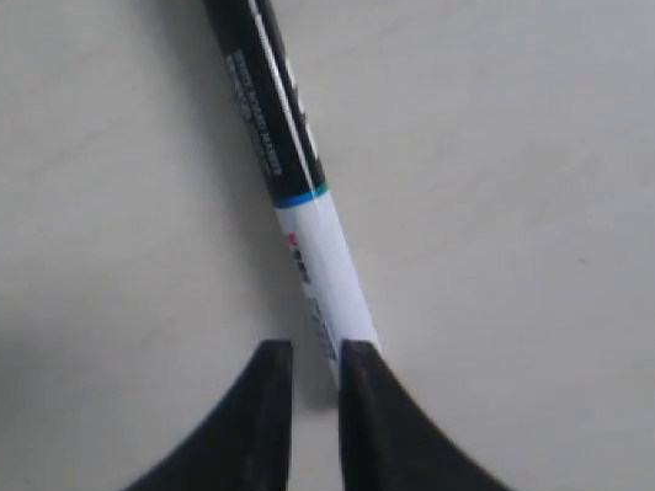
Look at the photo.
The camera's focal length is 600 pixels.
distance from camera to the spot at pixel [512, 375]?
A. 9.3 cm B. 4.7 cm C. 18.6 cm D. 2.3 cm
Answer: C
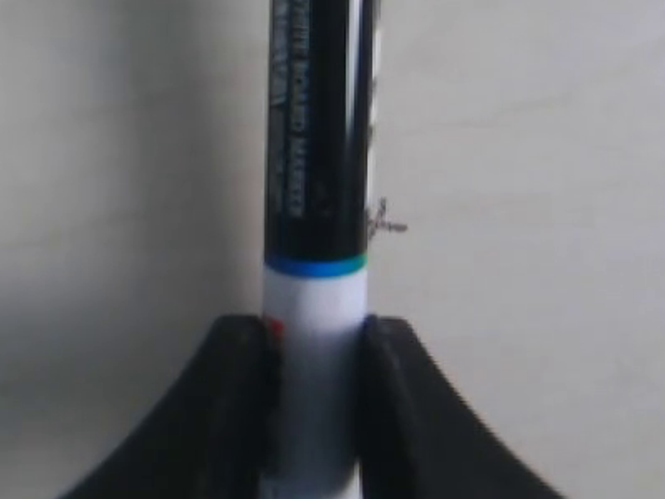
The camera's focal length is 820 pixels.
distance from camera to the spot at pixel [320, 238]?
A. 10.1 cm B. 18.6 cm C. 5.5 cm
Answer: A
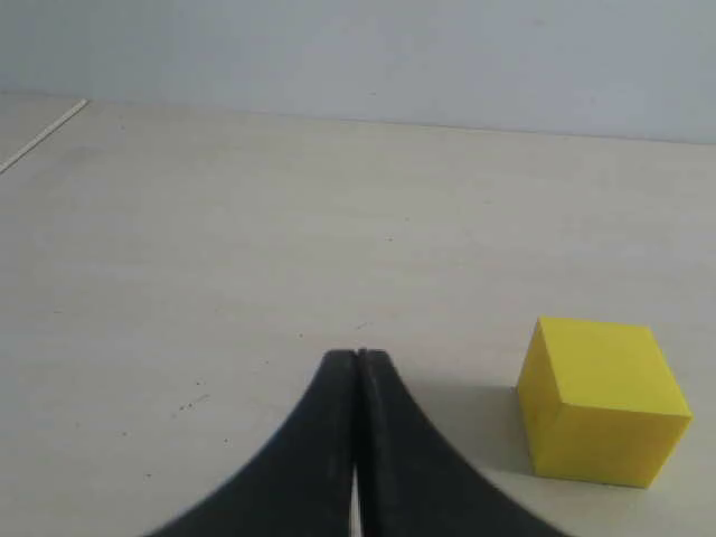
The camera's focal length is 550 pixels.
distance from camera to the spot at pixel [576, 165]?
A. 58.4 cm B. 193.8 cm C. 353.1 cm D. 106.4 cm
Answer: A
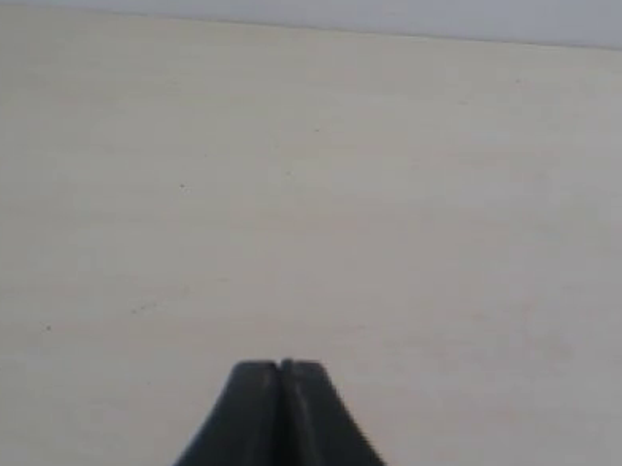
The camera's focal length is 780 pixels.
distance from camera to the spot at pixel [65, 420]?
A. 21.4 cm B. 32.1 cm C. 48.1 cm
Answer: B
